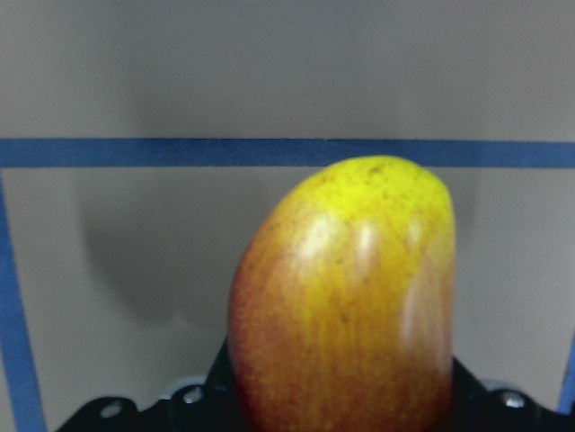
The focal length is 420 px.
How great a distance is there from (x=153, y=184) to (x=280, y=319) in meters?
0.065

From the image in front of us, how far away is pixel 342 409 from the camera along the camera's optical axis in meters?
0.102

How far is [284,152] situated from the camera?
0.459 feet

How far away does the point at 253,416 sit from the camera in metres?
0.110

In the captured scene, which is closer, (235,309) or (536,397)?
(235,309)

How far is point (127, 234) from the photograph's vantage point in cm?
14.0

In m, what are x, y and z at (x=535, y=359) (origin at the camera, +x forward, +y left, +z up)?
(0.173, -0.102, -0.059)

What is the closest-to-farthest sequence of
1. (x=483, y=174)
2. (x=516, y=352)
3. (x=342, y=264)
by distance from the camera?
(x=342, y=264), (x=483, y=174), (x=516, y=352)

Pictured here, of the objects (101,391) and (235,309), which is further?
(101,391)

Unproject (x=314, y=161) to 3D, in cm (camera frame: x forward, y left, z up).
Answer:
(14.2, -0.8, 1.9)

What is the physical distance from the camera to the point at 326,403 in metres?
0.102

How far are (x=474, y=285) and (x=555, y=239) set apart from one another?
35 mm

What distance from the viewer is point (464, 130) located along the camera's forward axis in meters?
0.144

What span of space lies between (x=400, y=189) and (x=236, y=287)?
5.2cm

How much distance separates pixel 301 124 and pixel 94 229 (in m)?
0.077

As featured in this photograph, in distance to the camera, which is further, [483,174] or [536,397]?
[536,397]

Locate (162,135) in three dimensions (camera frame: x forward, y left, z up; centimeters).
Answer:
(13.2, 4.0, 2.6)

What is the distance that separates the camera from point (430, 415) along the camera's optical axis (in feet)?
0.363

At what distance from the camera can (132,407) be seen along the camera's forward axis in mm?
105

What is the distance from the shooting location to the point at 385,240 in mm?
103

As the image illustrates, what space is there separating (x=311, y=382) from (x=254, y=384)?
16 millimetres

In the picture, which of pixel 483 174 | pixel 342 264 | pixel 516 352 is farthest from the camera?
pixel 516 352

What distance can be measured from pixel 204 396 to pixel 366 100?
0.100 meters
